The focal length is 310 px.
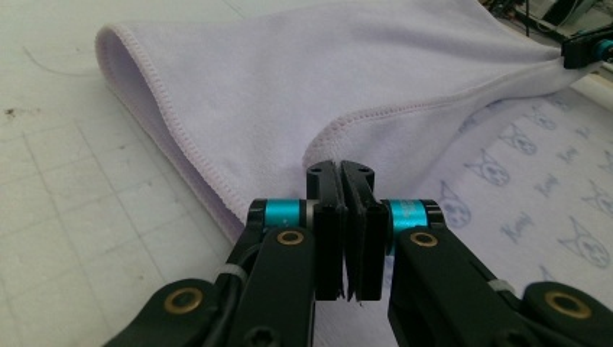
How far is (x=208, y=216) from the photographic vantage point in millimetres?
124

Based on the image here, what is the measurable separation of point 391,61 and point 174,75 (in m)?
0.17

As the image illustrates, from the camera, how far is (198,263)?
0.387 feet

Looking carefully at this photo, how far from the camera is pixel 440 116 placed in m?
0.19

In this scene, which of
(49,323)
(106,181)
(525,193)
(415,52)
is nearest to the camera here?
(49,323)

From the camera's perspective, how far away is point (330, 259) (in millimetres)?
81

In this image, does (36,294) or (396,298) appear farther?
(36,294)

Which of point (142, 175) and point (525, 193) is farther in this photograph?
point (525, 193)

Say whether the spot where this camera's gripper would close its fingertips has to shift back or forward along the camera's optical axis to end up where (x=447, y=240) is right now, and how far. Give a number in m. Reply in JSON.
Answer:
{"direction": "back", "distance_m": 0.043}

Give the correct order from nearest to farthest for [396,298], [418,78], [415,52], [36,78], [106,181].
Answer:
[396,298] → [106,181] → [36,78] → [418,78] → [415,52]

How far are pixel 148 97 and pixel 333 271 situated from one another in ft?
0.43

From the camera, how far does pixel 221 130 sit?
0.15 m

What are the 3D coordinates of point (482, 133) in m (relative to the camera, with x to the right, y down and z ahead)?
(0.127, -0.029, 0.226)

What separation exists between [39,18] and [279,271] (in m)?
0.24

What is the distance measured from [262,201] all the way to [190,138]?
0.199ft

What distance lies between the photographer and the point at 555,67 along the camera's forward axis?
27.6 cm

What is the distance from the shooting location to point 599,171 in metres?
0.23

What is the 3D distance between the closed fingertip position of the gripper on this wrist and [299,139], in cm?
5.7

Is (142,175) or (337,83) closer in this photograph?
(142,175)

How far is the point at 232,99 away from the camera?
168mm

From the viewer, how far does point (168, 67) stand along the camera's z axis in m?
0.16

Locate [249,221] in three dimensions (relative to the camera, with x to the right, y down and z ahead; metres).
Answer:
(-0.015, 0.013, 0.082)

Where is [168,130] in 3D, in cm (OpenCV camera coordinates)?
(-6.3, -1.9, 14.2)

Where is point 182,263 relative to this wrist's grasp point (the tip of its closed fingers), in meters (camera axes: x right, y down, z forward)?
(-0.056, 0.026, 0.003)

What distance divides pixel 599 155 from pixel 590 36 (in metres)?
0.10

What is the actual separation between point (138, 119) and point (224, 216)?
7.6cm

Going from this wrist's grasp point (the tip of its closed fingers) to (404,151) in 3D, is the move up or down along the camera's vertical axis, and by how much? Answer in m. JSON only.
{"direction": "up", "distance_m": 0.019}
